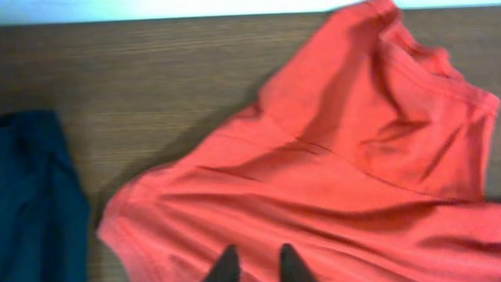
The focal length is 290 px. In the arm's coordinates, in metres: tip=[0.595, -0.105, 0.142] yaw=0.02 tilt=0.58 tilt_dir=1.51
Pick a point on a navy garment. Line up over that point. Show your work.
Navy garment: pixel (35, 205)
Spot straight below the gripper: (251, 220)
Offset right in the picture ≈ -0.163 m
Offset up in the picture ≈ 0.011 m
Picture right, in the arm's axes = (cos(yaw), sin(yaw)) = (cos(0.02), sin(0.02)) = (1.000, 0.020)
Picture up, in the arm's axes = (-sin(yaw), cos(yaw)) = (-0.020, 1.000)
Move = offset right × picture right + offset up × picture up = -0.163 × (1.000, 0.020) + 0.011 × (-0.020, 1.000) = (-0.163, 0.008) m
New position = tip + move = (0.595, -0.105) + (-0.163, 0.008) = (0.432, -0.097) m
Distance to move = √((-0.163)² + 0.008²) = 0.163 m
Already lined up (within 0.02 m)? 0.163 ≥ 0.02, so no
